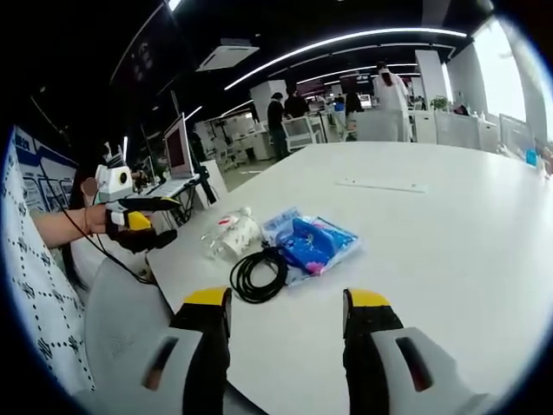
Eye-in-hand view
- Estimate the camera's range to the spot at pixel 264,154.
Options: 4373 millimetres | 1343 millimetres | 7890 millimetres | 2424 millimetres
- 4373 millimetres
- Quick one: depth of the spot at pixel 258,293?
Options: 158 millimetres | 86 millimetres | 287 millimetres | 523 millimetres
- 287 millimetres
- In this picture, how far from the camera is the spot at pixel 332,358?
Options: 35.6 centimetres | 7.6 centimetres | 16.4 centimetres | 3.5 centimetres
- 16.4 centimetres
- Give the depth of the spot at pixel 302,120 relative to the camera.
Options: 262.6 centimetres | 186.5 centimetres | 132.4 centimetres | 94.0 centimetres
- 262.6 centimetres
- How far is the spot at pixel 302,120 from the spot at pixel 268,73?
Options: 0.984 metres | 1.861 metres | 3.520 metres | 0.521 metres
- 3.520 metres
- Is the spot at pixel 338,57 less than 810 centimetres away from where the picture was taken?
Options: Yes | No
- Yes
